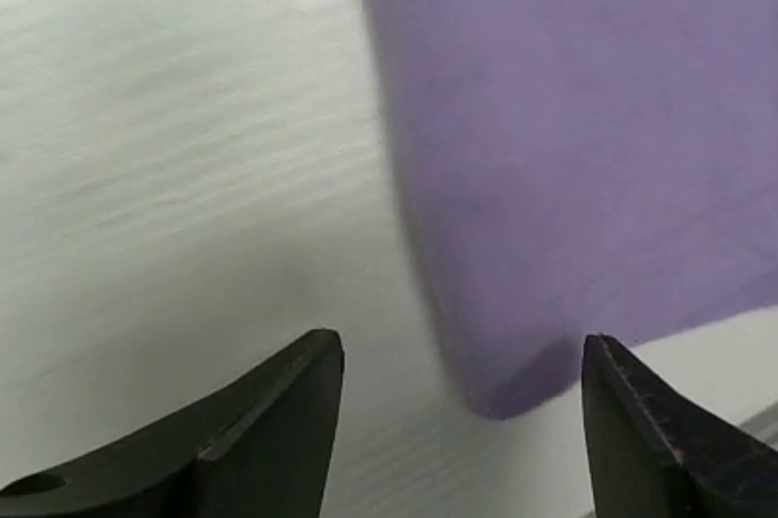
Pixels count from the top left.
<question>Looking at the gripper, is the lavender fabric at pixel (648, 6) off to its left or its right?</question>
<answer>Right.</answer>
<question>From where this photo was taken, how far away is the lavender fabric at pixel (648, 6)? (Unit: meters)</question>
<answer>0.164 m.</answer>
